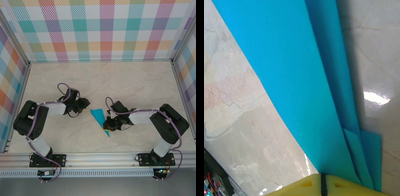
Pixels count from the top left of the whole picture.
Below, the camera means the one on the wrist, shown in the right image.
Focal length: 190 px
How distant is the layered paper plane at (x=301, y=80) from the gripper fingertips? 2.2 inches
